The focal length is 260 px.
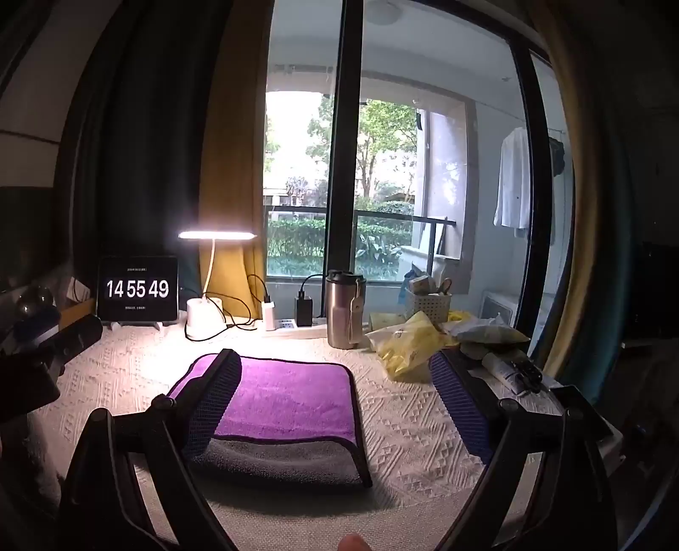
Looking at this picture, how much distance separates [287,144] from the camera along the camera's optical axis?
1.020 metres

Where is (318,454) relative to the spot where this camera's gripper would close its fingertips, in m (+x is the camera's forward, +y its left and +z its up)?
(0.130, 0.023, -0.174)

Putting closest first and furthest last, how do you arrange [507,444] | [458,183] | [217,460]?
[507,444], [217,460], [458,183]

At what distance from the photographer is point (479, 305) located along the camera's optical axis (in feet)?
7.605

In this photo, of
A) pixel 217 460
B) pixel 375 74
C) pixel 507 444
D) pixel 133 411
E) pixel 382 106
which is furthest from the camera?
pixel 382 106

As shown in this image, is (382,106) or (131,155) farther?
(382,106)

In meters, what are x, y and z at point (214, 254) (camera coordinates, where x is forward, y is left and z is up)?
(0.595, 0.300, 0.054)

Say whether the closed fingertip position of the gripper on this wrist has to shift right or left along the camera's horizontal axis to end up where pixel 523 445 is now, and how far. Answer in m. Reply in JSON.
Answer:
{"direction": "right", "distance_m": 0.053}

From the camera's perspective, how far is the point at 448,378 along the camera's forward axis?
95 mm

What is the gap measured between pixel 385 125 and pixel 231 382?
2.503m

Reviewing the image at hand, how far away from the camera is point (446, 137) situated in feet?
6.823

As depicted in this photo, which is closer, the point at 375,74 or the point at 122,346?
the point at 122,346

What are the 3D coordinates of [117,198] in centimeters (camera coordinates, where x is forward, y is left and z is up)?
(53.5, 63.4, 22.8)

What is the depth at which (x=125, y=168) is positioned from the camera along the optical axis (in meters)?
0.515

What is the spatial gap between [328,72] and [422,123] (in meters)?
1.513

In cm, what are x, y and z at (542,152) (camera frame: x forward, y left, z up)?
(76.9, -89.4, 54.0)

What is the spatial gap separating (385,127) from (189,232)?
2.233 metres

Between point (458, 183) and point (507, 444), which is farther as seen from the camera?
point (458, 183)

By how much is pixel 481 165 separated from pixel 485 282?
3.688 ft

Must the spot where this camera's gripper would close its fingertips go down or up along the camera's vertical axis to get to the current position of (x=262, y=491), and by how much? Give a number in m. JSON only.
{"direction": "down", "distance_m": 0.188}

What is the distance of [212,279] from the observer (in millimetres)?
615

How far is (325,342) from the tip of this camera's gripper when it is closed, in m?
0.493

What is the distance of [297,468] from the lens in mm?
221

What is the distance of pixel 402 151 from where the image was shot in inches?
87.42

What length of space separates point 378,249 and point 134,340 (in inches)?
89.42

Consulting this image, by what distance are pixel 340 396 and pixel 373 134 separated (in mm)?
2295

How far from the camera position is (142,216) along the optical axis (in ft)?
1.870
